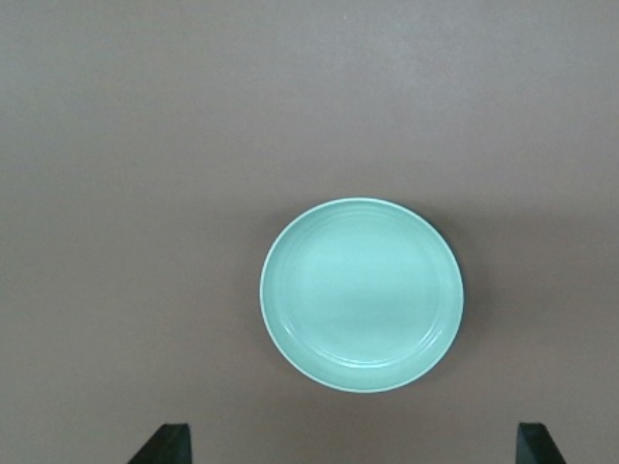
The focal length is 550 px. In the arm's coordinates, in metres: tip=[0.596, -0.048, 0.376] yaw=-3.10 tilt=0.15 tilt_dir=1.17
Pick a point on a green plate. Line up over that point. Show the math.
Green plate: pixel (362, 298)
Going straight down, the gripper lands at: (403, 208)
Offset right in the picture ≈ -0.044 m
Offset up in the picture ≈ -0.095 m
Picture right, in the arm's axes = (cos(yaw), sin(yaw)) = (cos(-3.10), sin(-3.10)) = (-0.999, -0.042)
Picture up, in the arm's axes = (-sin(yaw), cos(yaw)) = (0.042, -0.999)
Move = offset right · picture right + offset up · picture up = -0.044 · (-0.999, -0.042) + (-0.095) · (0.042, -0.999) = (0.040, 0.097) m
New position = tip + move = (0.596, -0.048) + (0.040, 0.097) = (0.636, 0.049) m
Length of the move = √(0.040² + 0.097²) = 0.105 m
Lined up before moving (within 0.02 m)? 0.105 ≥ 0.02, so no
